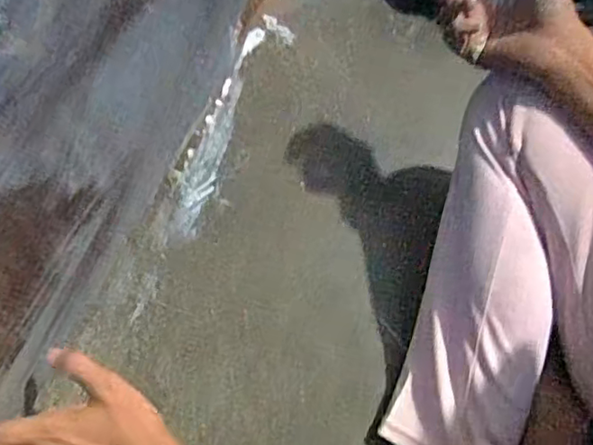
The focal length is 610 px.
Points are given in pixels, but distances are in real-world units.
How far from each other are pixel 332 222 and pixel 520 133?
236 millimetres

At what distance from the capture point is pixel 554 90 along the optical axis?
1.515ft

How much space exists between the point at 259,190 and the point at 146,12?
252 millimetres

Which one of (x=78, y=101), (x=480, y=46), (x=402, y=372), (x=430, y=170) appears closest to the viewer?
(x=78, y=101)

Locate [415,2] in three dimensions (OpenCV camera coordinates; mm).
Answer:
(157, -287, 773)

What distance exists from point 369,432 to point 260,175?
0.293 meters

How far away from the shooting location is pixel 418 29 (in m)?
0.769

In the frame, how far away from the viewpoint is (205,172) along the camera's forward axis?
2.253ft

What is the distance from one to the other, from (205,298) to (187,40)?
0.255 m

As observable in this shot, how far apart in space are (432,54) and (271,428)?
46.4 cm

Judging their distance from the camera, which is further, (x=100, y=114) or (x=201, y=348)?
(x=201, y=348)

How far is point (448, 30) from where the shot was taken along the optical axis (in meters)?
0.492

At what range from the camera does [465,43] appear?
497 mm

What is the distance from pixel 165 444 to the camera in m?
0.474

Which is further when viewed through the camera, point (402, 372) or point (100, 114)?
point (402, 372)

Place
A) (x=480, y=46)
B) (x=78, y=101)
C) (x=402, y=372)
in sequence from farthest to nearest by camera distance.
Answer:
(x=402, y=372), (x=480, y=46), (x=78, y=101)

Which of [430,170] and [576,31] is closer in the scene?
[576,31]

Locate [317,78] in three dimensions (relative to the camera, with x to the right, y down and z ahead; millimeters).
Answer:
(27, -176, 737)

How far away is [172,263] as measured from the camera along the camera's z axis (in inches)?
25.49

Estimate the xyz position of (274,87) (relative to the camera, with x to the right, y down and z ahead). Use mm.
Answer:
(-25, -163, 730)

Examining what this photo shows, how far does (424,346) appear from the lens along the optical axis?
0.556m

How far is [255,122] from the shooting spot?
71.2 cm
